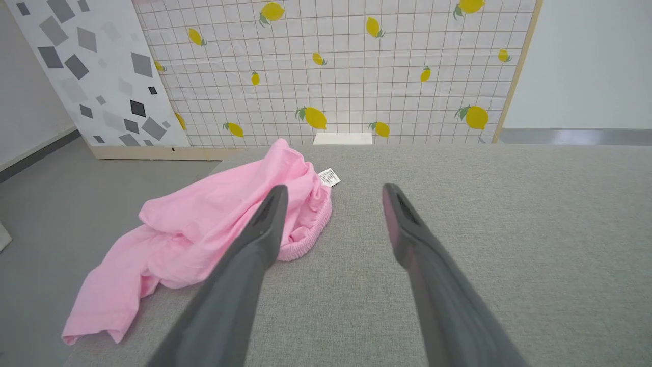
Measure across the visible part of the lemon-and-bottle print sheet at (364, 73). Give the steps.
Physical span ≈ 124.5 cm
Endpoints: (160, 73), (514, 73)
Span in pixels = 514 − 160 = 354 px
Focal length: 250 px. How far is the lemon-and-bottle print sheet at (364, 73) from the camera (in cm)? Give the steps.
Distance = focal length × physical span / span in pixels = 250 × 124.5 / 354 = 87.9 cm
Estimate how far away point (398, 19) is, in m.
0.742
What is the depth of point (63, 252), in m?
0.789
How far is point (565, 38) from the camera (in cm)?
84.4
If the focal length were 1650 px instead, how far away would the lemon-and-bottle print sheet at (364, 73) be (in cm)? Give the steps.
Distance = focal length × physical span / span in pixels = 1650 × 124.5 / 354 = 580.3 cm
